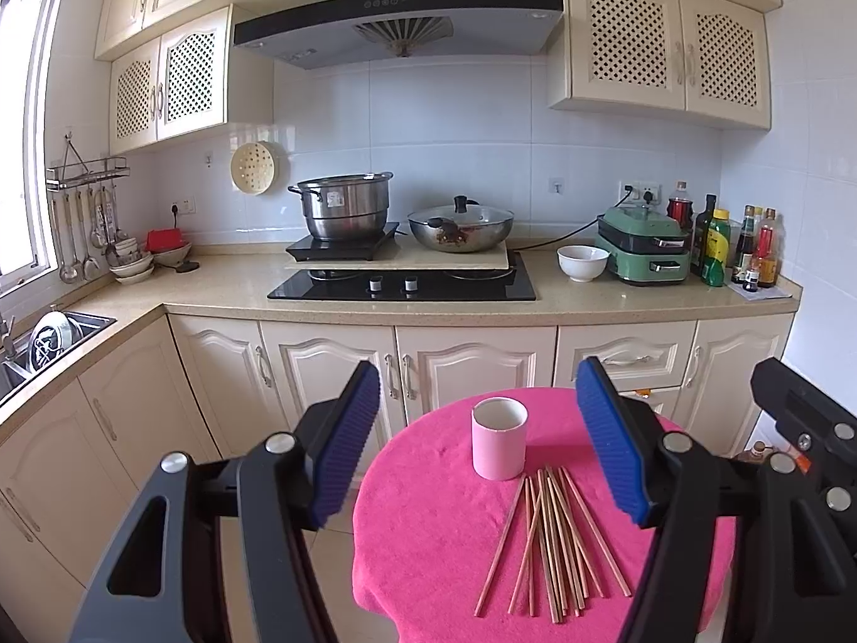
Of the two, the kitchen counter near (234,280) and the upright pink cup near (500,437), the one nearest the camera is the upright pink cup.
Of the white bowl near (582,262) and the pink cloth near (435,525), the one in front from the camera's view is the pink cloth.
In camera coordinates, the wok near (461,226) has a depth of 1004 millimeters.
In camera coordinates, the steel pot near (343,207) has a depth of 1030 millimeters.
